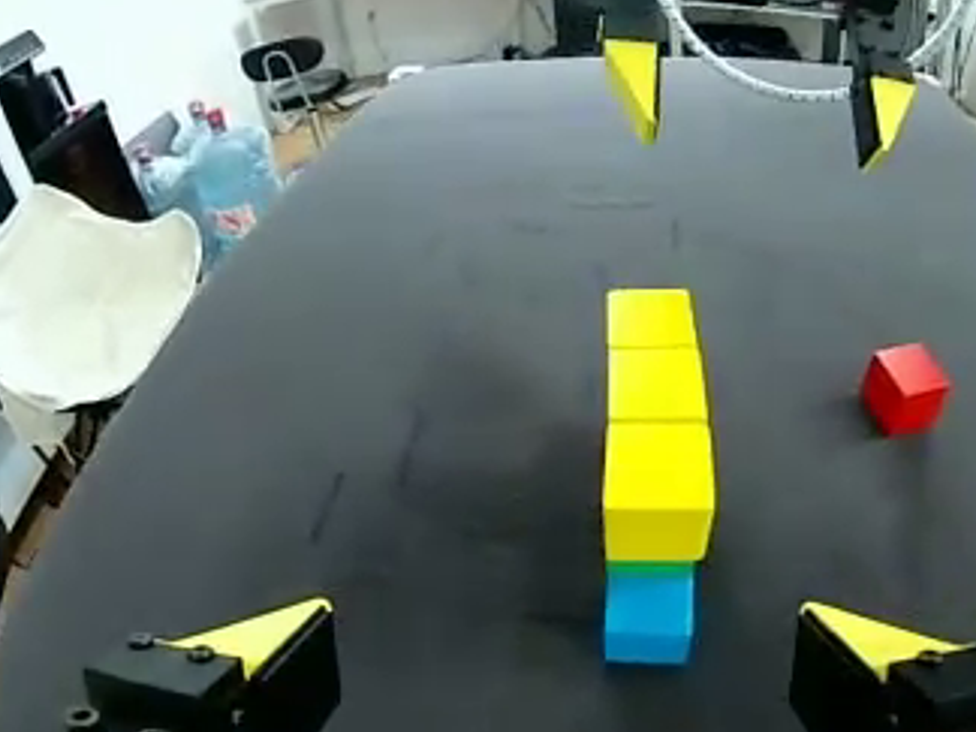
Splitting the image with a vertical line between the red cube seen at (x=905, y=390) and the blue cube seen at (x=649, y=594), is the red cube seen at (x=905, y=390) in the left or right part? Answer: right
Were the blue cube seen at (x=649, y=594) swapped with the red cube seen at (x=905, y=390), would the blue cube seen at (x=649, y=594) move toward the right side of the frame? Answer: yes
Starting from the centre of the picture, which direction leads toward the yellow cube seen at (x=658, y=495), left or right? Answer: right
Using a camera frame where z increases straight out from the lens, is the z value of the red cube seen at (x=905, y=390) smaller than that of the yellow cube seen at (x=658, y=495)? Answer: no
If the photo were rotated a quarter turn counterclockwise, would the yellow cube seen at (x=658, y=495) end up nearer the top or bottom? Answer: top
